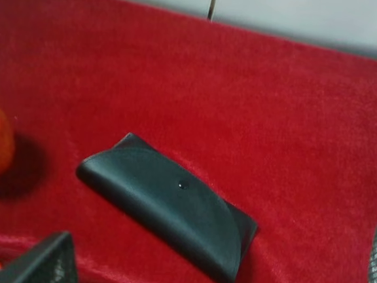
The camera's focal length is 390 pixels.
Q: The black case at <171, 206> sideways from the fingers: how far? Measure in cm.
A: left by 3.7 cm
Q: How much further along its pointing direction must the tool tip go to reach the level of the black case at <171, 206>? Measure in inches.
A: approximately 8.4 in
